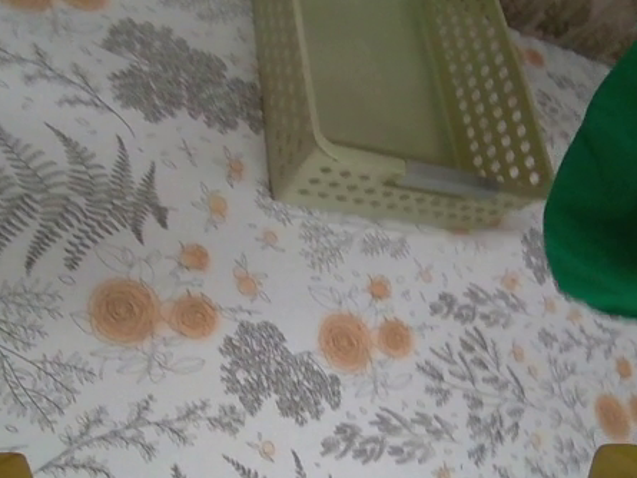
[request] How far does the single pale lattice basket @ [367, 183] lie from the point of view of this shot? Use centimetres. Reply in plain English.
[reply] The camera is separated from the single pale lattice basket @ [367, 183] by 37.8 centimetres.
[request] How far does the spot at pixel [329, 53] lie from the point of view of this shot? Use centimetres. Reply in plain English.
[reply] The camera is separated from the spot at pixel [329, 53] by 50.0 centimetres.
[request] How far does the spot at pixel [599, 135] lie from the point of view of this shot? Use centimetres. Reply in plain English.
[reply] The camera is separated from the spot at pixel [599, 135] by 22.3 centimetres.
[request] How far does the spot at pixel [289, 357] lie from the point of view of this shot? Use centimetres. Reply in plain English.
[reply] The camera is separated from the spot at pixel [289, 357] by 35.5 centimetres.
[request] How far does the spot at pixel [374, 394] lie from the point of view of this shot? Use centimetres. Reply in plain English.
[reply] The camera is separated from the spot at pixel [374, 394] by 37.1 centimetres.
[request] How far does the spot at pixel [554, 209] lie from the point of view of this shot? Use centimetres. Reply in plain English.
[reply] The camera is separated from the spot at pixel [554, 209] by 23.4 centimetres.
